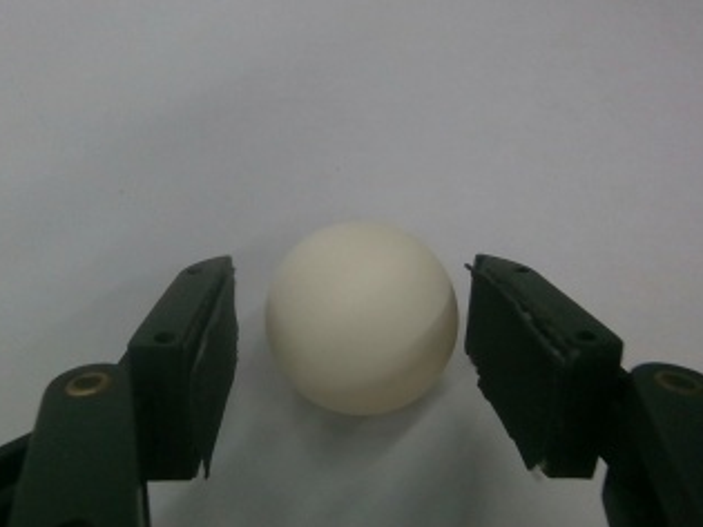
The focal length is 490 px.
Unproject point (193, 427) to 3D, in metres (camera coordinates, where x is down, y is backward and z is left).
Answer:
(0.023, -0.066, 0.022)

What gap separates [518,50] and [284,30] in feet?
0.275

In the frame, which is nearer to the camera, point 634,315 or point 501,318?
point 501,318

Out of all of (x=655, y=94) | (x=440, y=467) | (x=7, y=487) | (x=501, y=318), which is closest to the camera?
(x=7, y=487)

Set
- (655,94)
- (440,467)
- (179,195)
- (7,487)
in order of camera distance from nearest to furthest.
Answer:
(7,487) < (440,467) < (179,195) < (655,94)

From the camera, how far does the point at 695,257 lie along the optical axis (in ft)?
0.491

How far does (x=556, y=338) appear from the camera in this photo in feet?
0.238

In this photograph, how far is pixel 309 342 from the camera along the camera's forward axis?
0.089 metres

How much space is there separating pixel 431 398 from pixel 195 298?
6.7 centimetres

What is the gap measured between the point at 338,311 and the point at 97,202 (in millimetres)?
83

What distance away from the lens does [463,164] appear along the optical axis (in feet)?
0.499

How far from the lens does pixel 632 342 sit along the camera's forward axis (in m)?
0.135

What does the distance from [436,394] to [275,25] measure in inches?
5.22

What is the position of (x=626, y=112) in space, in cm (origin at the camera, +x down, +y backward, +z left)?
(-5.1, -17.2, -9.2)

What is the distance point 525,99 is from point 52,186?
15.1cm

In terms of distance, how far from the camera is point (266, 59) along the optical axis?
0.160 m

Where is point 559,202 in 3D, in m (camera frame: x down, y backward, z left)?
(-0.018, -0.151, -0.062)

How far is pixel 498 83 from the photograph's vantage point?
0.556 feet

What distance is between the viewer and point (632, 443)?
0.215 feet

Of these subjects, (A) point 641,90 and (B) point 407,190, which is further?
(A) point 641,90

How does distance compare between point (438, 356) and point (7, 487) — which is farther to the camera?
point (438, 356)

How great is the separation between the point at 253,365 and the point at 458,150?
91mm

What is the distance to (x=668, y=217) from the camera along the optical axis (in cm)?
15.5
